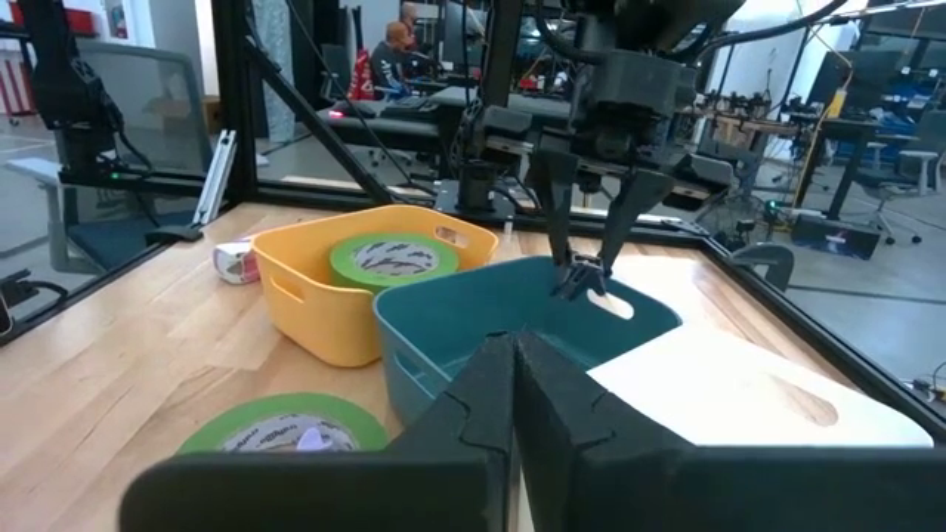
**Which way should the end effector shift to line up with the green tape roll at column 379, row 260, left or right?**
left

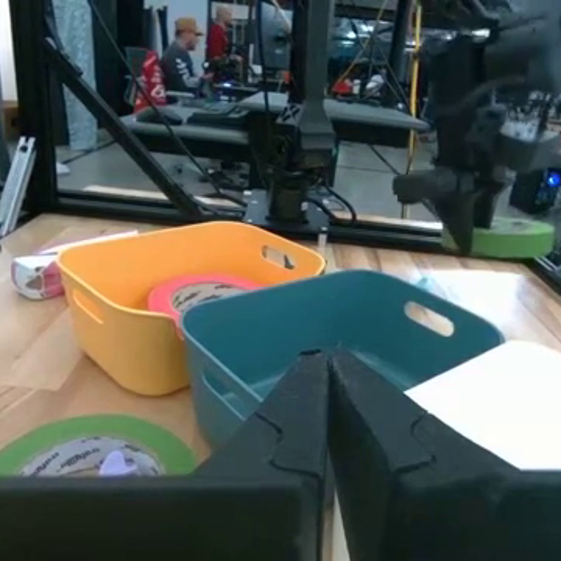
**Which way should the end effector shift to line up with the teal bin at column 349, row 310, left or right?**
right

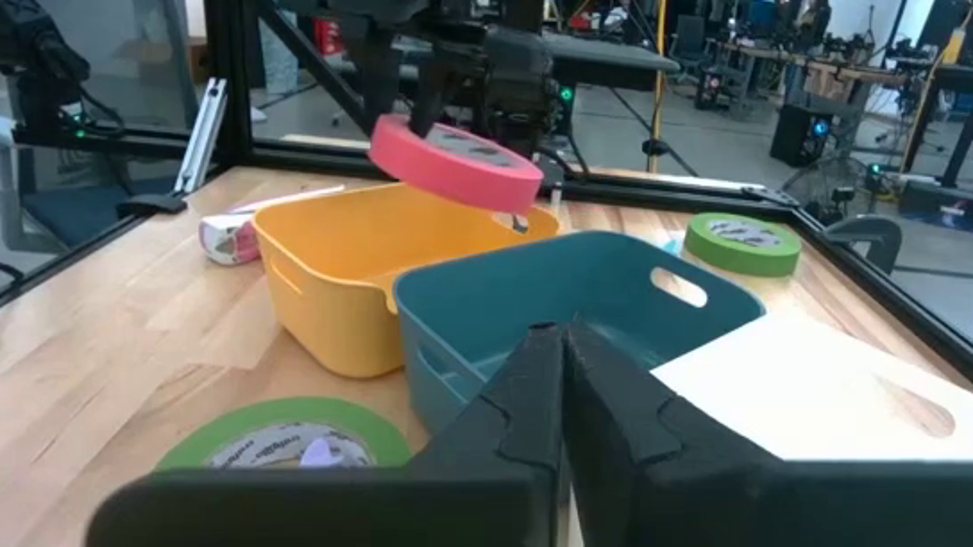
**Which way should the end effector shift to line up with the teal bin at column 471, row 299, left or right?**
left

